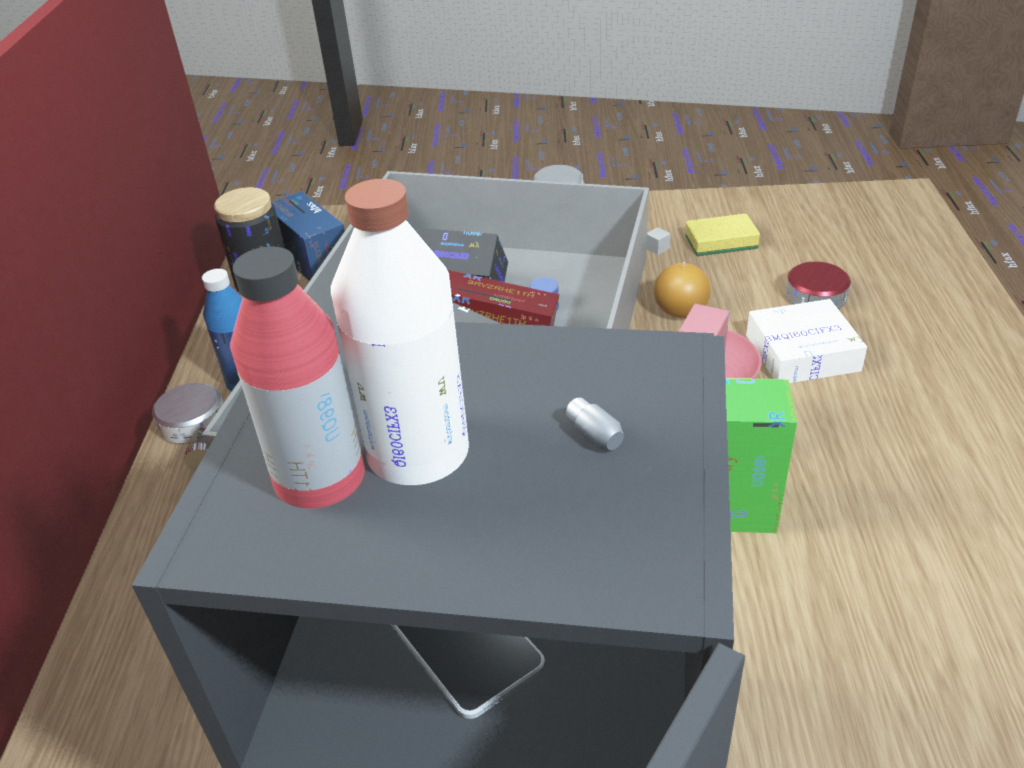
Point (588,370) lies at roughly 63cm from the camera.
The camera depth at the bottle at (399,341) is 49cm.
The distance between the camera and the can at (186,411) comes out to 118cm.
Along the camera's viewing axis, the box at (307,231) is 141cm out.
